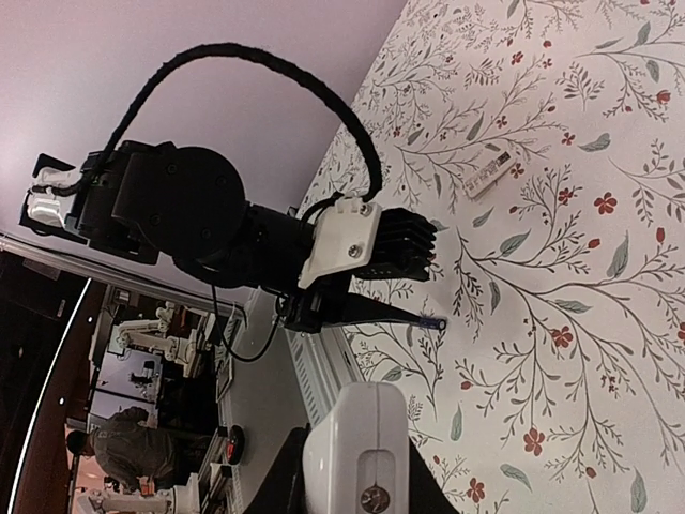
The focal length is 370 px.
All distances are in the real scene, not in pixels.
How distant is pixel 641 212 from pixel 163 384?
4.313m

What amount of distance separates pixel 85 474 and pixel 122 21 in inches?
141.66

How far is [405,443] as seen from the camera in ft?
0.210

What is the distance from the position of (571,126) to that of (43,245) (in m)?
1.003

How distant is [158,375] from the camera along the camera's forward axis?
12.073ft

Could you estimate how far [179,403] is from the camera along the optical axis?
344.5 cm

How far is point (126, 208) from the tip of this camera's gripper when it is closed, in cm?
15.0

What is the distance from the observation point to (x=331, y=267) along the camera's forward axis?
213 mm

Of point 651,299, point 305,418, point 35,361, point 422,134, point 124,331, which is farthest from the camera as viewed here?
point 35,361

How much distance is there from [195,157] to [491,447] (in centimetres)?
27.2

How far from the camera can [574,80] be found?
244 mm

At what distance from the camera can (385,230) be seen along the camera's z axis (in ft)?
0.617

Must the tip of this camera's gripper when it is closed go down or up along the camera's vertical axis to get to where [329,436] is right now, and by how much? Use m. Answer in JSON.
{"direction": "up", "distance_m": 0.019}

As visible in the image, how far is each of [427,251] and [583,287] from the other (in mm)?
119

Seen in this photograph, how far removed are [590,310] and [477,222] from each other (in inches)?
5.41

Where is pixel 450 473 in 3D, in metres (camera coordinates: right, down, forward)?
(0.086, 0.176, 0.251)

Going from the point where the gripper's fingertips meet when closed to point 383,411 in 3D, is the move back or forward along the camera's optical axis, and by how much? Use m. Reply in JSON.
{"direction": "back", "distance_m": 0.027}

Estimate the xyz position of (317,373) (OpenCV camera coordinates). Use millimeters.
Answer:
(-37, 161, 483)

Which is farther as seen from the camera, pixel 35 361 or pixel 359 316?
pixel 35 361

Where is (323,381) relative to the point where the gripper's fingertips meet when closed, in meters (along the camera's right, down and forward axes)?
(-0.028, 0.113, 0.367)

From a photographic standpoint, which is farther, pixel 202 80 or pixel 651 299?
pixel 202 80

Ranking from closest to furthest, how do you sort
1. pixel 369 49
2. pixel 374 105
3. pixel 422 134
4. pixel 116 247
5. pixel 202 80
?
pixel 116 247 < pixel 422 134 < pixel 374 105 < pixel 202 80 < pixel 369 49

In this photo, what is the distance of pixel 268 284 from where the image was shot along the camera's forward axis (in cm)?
25.3

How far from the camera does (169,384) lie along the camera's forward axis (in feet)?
11.825

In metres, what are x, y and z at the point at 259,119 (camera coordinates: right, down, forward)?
(-0.172, -0.277, 0.696)

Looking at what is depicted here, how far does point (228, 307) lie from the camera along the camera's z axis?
88.3cm
